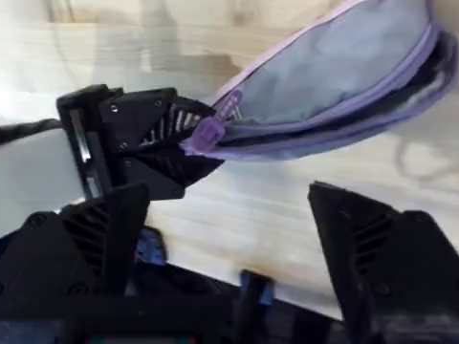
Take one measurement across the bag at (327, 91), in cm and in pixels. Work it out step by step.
Real size ≈ 15.5 cm
Opposite edges: (222, 158), (437, 23)
Apparent size = √((437 − 222)² + (158 − 23)²) = 254 px
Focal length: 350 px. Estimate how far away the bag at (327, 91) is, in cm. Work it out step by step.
Depth = focal length × real size ÷ apparent size = 350 × 15.5 ÷ 254 = 21.4 cm
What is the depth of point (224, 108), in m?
0.27
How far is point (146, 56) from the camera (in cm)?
36.7
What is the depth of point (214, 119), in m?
0.25
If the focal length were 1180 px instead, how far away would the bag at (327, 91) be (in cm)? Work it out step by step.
Depth = focal length × real size ÷ apparent size = 1180 × 15.5 ÷ 254 = 72.0 cm
